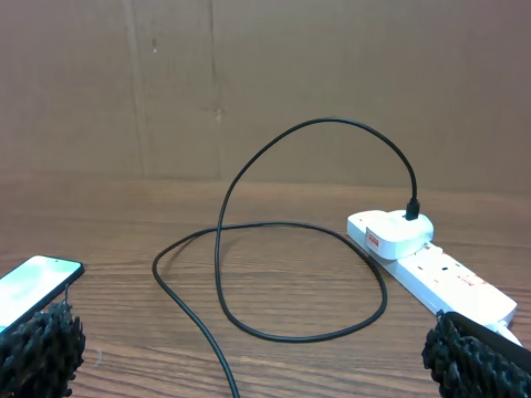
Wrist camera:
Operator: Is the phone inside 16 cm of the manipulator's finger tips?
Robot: No.
